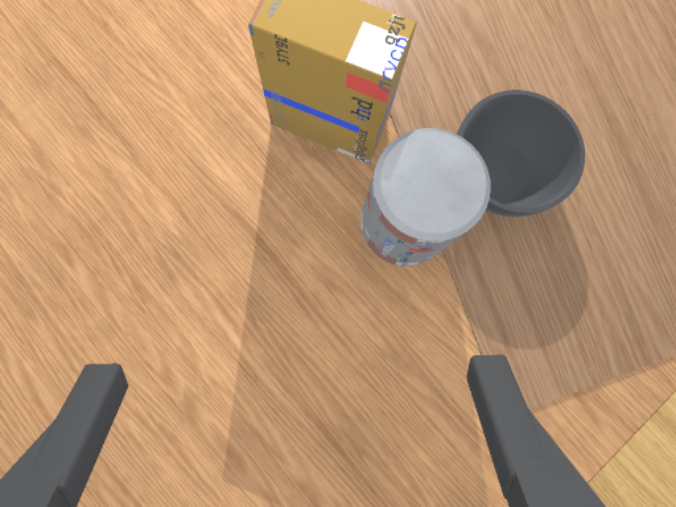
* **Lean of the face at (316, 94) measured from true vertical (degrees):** 0 degrees
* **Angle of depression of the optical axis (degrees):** 80 degrees
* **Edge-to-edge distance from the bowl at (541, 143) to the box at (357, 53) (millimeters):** 56 mm
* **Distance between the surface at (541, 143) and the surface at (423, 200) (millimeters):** 170 mm
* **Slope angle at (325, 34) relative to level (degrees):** 0 degrees
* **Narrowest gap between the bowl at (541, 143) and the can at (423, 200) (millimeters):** 7 mm
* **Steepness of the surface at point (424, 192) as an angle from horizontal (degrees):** 0 degrees
